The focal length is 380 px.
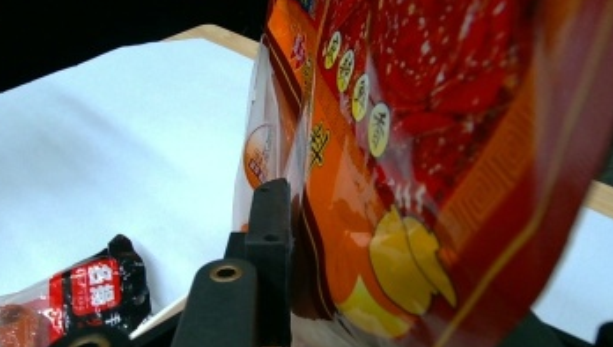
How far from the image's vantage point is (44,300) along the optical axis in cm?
25.9

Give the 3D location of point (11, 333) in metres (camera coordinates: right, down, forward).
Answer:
(-0.195, 0.106, 0.241)

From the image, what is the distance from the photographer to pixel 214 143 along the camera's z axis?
1.402 ft

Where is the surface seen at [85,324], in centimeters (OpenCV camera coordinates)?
(-15.4, 10.5, 25.5)

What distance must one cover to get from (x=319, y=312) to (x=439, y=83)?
0.052 metres

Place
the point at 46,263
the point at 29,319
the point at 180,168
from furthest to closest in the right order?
the point at 180,168
the point at 46,263
the point at 29,319

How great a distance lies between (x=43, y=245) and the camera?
317 mm

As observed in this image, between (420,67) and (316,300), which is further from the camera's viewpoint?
(316,300)

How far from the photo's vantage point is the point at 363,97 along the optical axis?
0.223 feet

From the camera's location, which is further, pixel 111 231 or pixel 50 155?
pixel 50 155

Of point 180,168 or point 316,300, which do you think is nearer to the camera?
point 316,300

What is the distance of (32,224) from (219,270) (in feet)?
1.134

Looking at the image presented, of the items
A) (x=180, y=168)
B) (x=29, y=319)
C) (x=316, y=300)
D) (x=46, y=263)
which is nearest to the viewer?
(x=316, y=300)

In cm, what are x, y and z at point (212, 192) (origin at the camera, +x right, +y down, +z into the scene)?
(-9.2, 1.9, 37.0)

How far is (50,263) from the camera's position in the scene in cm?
30.4

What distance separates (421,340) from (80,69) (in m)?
0.623

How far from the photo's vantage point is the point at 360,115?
2.71 inches

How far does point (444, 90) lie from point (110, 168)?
41.0cm

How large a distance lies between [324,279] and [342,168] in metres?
0.022

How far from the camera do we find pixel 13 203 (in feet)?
1.149

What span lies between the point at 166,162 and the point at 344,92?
360 millimetres

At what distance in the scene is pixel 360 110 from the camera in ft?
0.226

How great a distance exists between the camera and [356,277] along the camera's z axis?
65mm
